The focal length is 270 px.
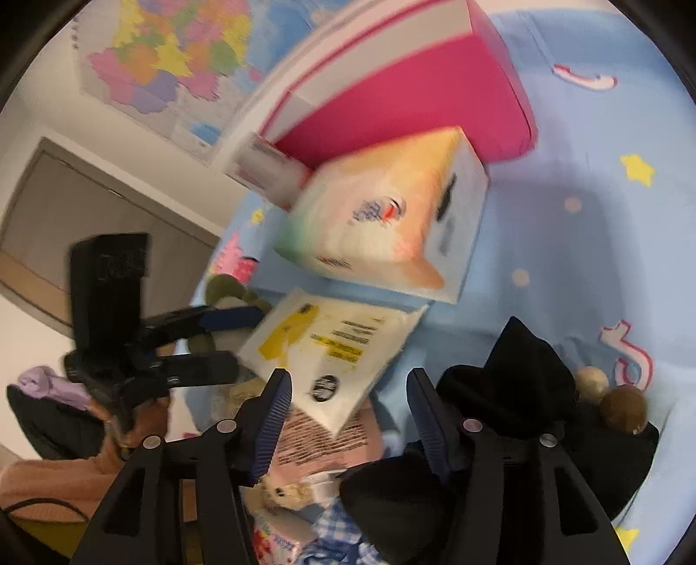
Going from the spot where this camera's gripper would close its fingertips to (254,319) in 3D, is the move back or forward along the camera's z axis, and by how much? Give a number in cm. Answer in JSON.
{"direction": "forward", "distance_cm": 9.3}

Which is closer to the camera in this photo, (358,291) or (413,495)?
(413,495)

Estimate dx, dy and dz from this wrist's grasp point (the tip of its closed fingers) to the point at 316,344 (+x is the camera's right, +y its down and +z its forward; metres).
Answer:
(-0.021, -0.013, 0.029)

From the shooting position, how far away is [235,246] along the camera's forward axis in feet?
1.47

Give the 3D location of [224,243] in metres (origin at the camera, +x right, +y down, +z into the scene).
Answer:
(-0.265, -0.132, 0.512)

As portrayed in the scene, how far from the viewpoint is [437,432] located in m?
0.07

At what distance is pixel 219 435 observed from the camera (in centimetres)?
6.9

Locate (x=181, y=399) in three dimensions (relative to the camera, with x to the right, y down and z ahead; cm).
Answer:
(-30.2, 16.7, 39.1)

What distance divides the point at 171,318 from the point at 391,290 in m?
0.18

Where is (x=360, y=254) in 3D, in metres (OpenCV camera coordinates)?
(0.005, -0.024, 0.123)

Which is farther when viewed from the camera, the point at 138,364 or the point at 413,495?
the point at 138,364

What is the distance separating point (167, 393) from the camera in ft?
0.37

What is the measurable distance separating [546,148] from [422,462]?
0.19m

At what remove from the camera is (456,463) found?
61 millimetres

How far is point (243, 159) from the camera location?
180mm

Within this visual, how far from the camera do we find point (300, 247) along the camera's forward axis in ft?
0.54

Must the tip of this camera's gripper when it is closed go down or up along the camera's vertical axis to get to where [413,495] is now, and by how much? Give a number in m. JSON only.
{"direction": "down", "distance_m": 0.027}

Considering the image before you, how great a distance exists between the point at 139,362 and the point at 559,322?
209 mm

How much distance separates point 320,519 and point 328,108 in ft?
0.76

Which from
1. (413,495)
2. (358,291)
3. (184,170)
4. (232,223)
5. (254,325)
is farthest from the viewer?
(184,170)

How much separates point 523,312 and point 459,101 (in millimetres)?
116

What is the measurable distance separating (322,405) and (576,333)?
12.5cm

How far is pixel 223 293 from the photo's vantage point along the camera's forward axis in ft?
0.85

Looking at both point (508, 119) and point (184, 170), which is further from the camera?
point (184, 170)

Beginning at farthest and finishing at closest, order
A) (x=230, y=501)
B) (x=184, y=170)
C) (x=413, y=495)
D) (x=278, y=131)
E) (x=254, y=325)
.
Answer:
(x=184, y=170) > (x=278, y=131) > (x=254, y=325) > (x=413, y=495) > (x=230, y=501)

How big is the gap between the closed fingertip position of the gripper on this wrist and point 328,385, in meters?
0.01

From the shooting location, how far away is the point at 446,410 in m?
0.08
